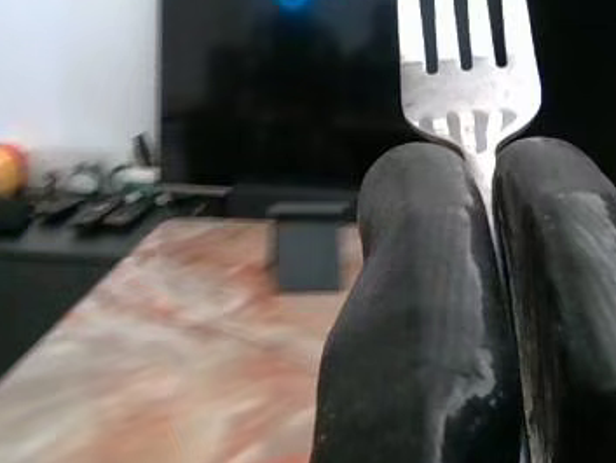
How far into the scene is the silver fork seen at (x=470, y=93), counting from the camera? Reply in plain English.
The distance from the camera to the silver fork seen at (x=470, y=93) is 4.3 in.

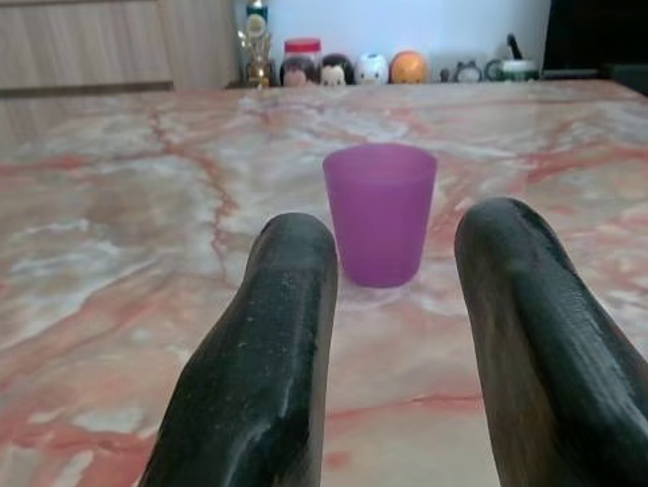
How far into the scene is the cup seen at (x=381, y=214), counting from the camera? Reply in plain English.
The distance from the camera to the cup seen at (x=381, y=214) is 13.1 in.

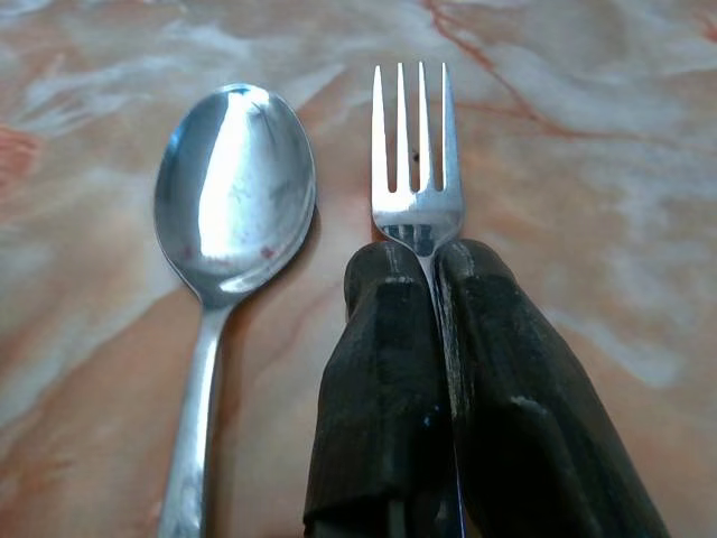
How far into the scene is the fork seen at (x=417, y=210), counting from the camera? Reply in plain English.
The distance from the camera to the fork seen at (x=417, y=210) is 4.9 in.

